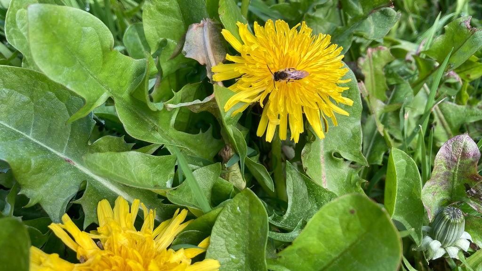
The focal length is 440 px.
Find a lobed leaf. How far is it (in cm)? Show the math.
Location: (104, 75)
Endpoints: (28, 10), (210, 158)
Size in pixels = √((210 - 28)² + (158 - 10)²) = 235 px
True size ≈ 6.7 cm
Depth = focal length · true size / size in pixels = 440 · 6.7 / 235 = 12.5 cm
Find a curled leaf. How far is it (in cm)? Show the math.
Location: (204, 44)
Endpoints: (201, 20), (212, 78)
Size in pixels = √((212 - 201)² + (78 - 20)²) = 59 px
True size ≈ 1.9 cm
Depth = focal length · true size / size in pixels = 440 · 1.9 / 59 = 14.2 cm
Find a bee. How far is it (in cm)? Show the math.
Location: (288, 75)
Endpoints: (271, 74), (309, 74)
Size in pixels = 309 - 271 = 38 px
True size ≈ 1.1 cm
Depth = focal length · true size / size in pixels = 440 · 1.1 / 38 = 12.7 cm
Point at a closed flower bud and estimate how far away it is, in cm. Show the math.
Location: (448, 226)
Endpoints: (441, 246), (455, 207)
Size in pixels = √((455 - 441)² + (246 - 207)²) = 41 px
True size ≈ 1.2 cm
Depth = focal length · true size / size in pixels = 440 · 1.2 / 41 = 12.9 cm
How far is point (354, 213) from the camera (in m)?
0.10
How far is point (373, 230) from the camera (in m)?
0.10
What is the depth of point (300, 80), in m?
0.13
